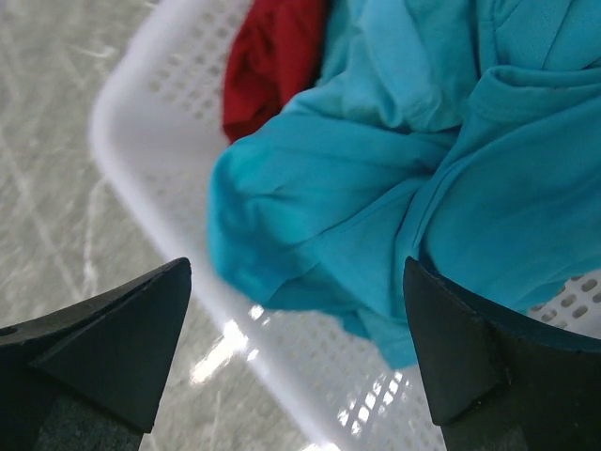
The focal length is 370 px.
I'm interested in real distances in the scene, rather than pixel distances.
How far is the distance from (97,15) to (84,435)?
0.390 metres

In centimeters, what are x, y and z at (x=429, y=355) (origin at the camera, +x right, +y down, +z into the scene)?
(3.8, 4.2, 11.6)

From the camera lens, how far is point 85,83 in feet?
1.150

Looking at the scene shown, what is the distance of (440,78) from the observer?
6.51 inches

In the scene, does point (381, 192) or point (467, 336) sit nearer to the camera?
point (467, 336)

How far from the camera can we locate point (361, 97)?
0.183m

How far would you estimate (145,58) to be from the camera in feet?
0.689

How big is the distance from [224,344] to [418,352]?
0.224m

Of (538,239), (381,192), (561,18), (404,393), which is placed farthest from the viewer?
(404,393)

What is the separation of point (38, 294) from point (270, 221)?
0.975 ft

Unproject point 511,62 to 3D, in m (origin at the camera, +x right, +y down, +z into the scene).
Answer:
(0.085, -0.068, 0.153)

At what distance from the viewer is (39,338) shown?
71mm

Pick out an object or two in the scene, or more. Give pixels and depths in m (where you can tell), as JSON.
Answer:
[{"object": "crumpled shirts", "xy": [358, 208], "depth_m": 0.206}, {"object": "red garment", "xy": [272, 56]}, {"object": "basket", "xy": [141, 102], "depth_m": 0.223}]

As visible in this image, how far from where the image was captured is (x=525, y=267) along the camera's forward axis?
0.178 meters

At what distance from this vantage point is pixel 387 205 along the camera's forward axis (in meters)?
0.200

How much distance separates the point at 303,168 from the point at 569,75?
0.402ft

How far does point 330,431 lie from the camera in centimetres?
18.1

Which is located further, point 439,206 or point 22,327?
point 439,206
